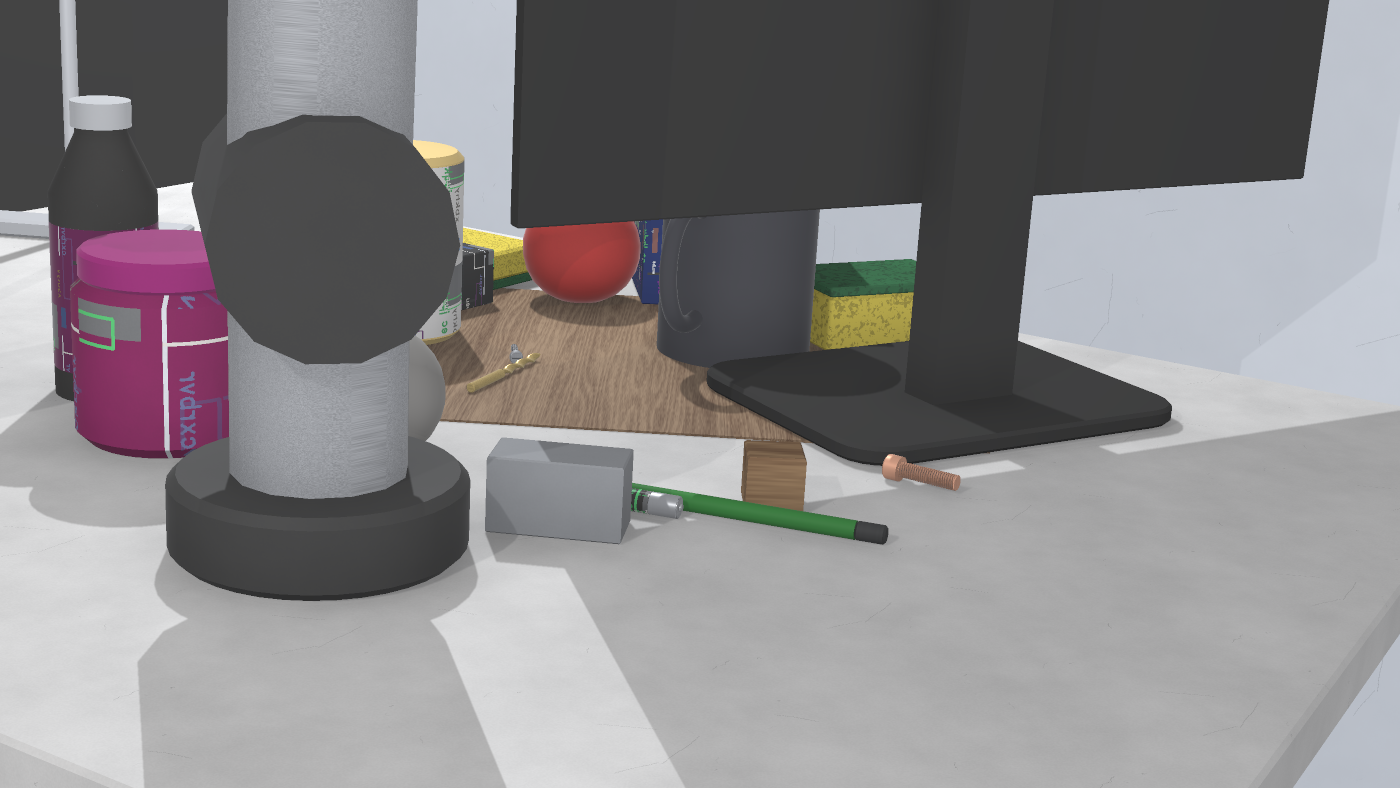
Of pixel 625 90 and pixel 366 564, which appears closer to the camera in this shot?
pixel 366 564

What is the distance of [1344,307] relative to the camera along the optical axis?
135.0cm

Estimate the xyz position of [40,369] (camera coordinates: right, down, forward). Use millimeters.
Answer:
(-356, -13, 1051)

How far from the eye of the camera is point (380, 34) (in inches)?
29.16

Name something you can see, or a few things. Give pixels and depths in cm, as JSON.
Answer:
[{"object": "block", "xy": [774, 474], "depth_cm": 89.1}, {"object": "monitor", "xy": [910, 136], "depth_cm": 101.8}]

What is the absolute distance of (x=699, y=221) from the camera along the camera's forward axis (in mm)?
1104

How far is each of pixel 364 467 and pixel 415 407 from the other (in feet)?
0.402

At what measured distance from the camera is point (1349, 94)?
131.8 cm

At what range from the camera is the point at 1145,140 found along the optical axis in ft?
3.625

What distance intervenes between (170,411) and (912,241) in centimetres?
74.0

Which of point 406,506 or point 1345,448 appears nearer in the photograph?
point 406,506

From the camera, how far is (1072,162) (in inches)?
42.56

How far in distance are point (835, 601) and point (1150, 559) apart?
0.161 m

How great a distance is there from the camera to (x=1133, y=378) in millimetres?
1158

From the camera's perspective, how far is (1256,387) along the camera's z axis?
1154mm

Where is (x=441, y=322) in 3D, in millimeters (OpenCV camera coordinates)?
(-151, -42, 1135)

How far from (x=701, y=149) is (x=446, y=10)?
31.73 inches

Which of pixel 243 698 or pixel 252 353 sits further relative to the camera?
pixel 252 353
